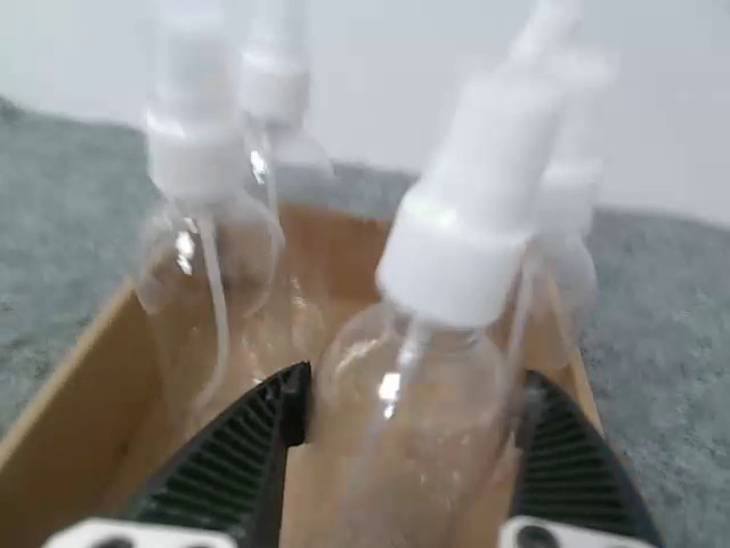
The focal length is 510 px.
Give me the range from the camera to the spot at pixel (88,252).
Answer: 303 mm.
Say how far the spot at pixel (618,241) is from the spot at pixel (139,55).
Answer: 361 mm.
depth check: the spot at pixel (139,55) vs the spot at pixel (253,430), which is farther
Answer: The spot at pixel (139,55).
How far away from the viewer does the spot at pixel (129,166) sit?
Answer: 378 mm.
